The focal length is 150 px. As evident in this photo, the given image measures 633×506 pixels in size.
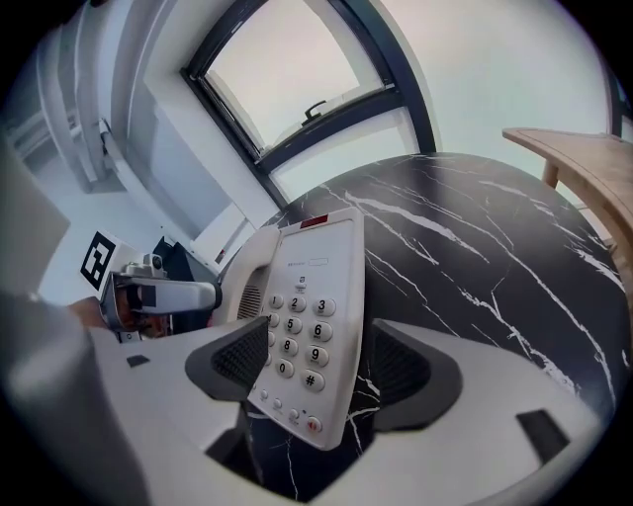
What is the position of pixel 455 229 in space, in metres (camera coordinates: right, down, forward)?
(0.164, -0.024, 0.141)

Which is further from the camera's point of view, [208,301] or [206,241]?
[206,241]

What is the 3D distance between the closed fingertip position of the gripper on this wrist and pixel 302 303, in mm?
21

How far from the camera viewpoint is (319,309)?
11.4 centimetres

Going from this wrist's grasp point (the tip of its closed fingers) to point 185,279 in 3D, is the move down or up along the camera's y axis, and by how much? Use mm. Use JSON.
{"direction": "down", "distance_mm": 181}

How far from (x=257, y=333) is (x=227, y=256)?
22.75 inches

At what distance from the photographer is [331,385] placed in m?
0.081

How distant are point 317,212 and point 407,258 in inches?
9.54

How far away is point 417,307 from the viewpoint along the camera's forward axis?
0.386ft

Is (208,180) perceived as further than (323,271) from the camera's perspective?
Yes

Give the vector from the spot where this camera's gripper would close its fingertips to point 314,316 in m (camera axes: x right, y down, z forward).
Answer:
(0.004, 0.001, 0.008)

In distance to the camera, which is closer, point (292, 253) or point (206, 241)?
point (292, 253)

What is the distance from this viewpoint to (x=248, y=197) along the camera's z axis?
802mm

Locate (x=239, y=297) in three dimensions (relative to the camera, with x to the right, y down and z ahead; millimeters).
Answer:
(-81, 50, 140)

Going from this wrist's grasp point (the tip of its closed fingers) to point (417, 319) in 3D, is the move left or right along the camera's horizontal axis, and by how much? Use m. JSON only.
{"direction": "right", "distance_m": 0.095}

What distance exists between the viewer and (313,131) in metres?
0.621

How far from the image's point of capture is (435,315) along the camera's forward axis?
0.104 meters

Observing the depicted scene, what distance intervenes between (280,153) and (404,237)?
0.843 m

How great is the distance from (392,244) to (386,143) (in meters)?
0.692

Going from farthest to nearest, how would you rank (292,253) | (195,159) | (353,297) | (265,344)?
(195,159) → (292,253) → (353,297) → (265,344)

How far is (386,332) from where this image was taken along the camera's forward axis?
6.9cm

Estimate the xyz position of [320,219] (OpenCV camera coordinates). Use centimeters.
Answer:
(0.3, -3.3, 16.5)

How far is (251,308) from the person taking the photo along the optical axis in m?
0.155

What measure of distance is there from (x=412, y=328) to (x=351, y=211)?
0.375 ft

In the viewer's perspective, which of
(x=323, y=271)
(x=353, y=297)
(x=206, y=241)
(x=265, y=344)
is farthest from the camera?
(x=206, y=241)

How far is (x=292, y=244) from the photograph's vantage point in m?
0.173

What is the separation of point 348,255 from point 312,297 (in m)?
0.048
